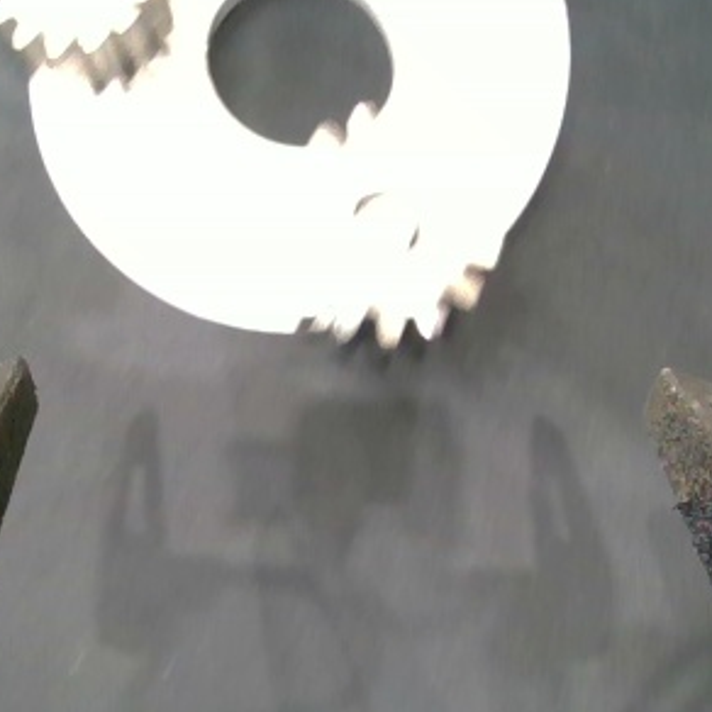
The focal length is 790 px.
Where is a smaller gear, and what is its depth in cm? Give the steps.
Pixel: (84, 20)
Endpoints: (3, 32), (169, 32)
Size in the image = 169 − 3 = 166 px
Real size ≈ 4.1 cm
Depth = focal length × real size / size in the image = 790 × 4.1 / 166 = 19.5 cm
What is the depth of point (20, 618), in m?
0.21
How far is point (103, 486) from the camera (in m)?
0.21
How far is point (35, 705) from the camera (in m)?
0.21
